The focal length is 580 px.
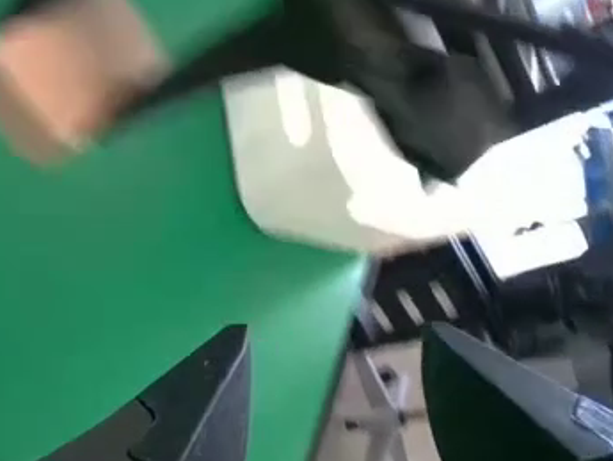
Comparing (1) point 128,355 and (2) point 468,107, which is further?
(1) point 128,355

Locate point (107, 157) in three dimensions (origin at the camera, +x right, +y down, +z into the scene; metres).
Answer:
(-0.108, -0.039, 0.309)

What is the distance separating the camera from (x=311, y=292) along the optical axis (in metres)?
0.43

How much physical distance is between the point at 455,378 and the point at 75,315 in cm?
21.7

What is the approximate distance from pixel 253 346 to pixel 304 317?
0.212ft

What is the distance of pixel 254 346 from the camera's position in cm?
35.7

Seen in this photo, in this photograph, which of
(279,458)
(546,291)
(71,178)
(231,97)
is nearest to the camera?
(71,178)

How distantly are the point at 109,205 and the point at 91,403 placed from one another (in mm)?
103

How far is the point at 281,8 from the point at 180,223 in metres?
0.21

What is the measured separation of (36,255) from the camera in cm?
25.4

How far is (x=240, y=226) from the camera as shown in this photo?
384 millimetres

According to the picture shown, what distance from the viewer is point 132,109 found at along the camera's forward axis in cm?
15.4

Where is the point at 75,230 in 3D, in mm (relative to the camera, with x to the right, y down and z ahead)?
(-113, 0, 276)

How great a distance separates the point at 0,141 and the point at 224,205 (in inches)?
5.91

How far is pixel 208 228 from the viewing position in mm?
358

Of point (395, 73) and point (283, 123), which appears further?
point (283, 123)

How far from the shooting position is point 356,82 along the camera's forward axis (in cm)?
16.2

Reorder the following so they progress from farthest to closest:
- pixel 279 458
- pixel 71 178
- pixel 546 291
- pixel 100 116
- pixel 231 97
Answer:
pixel 546 291
pixel 231 97
pixel 279 458
pixel 71 178
pixel 100 116

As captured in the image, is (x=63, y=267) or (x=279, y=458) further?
(x=279, y=458)

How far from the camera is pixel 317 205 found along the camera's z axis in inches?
15.03

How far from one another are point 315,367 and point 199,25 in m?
0.26

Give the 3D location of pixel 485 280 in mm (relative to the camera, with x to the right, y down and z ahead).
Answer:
(210, 59, 684)

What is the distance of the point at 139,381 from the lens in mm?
277
